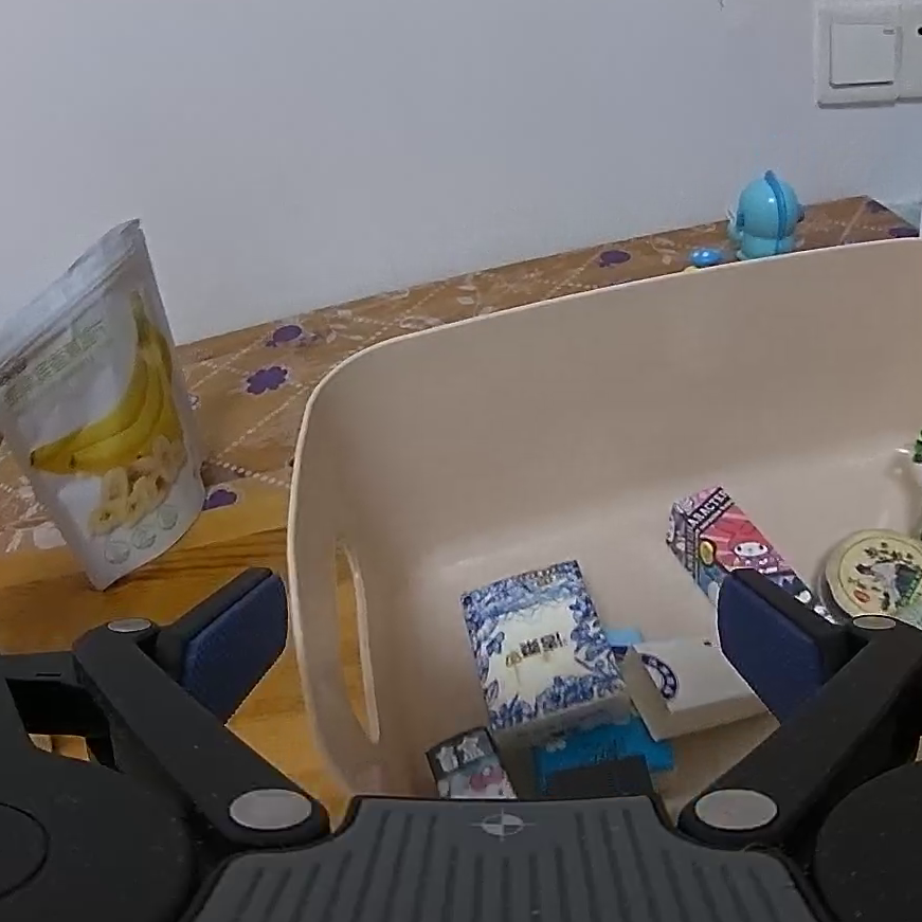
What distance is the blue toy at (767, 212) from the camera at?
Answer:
about 20.3 in
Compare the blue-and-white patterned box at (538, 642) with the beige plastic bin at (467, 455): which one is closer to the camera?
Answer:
the blue-and-white patterned box
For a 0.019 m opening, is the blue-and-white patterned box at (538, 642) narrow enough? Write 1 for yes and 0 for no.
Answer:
0
